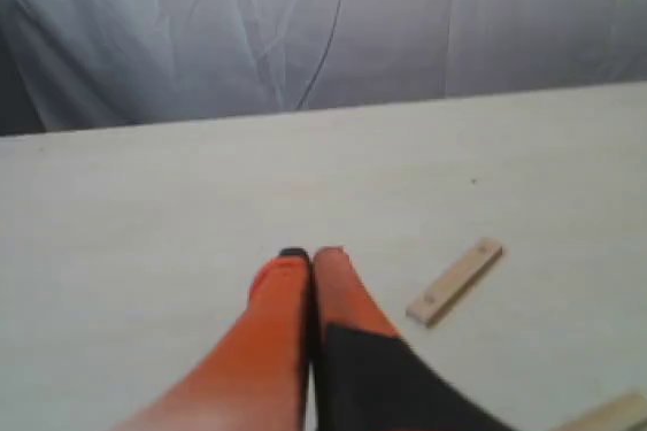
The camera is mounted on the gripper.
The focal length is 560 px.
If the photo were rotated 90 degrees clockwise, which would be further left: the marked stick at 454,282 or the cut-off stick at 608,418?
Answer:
The cut-off stick.
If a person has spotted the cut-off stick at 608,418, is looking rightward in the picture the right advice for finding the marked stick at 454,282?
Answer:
No.
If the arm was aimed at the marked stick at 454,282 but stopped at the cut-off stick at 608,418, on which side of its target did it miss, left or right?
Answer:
Right.
